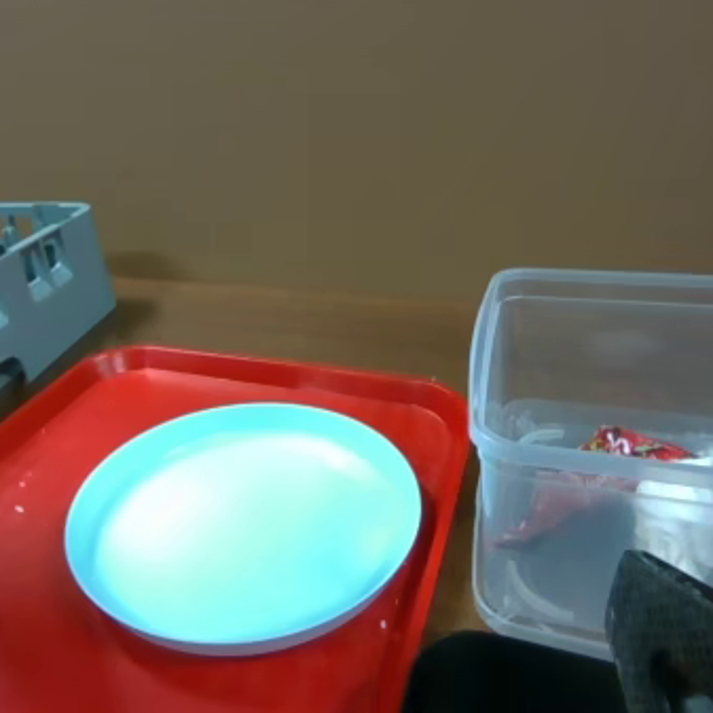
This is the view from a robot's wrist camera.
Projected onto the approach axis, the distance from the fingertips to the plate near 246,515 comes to 9.0 in.
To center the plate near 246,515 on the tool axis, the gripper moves 0.8 in to the left and 7.0 in down.
